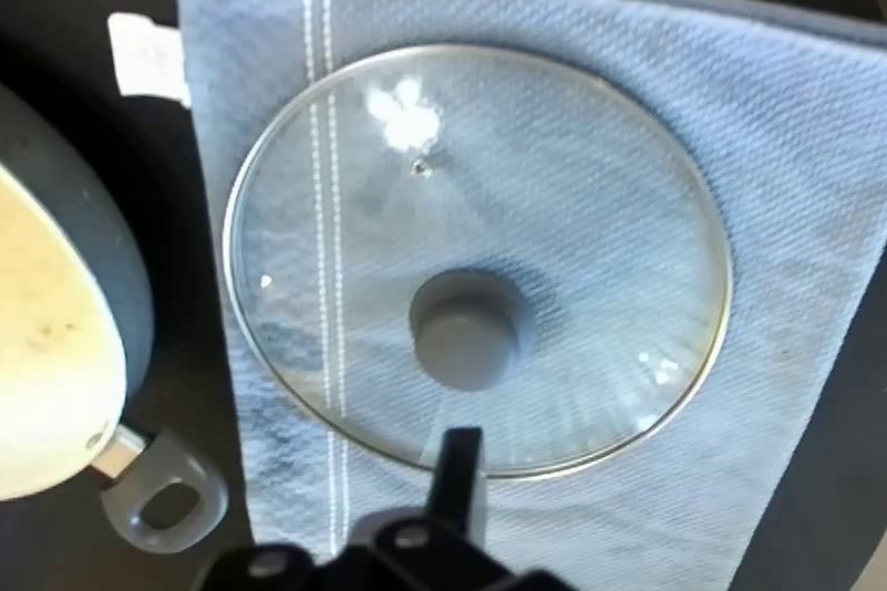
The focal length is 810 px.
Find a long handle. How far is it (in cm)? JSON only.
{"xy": [145, 465], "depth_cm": 44.1}
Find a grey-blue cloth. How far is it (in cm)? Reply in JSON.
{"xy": [795, 92], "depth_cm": 36.7}
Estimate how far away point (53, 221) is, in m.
0.349
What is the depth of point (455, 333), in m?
0.389
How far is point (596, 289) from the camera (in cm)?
43.2
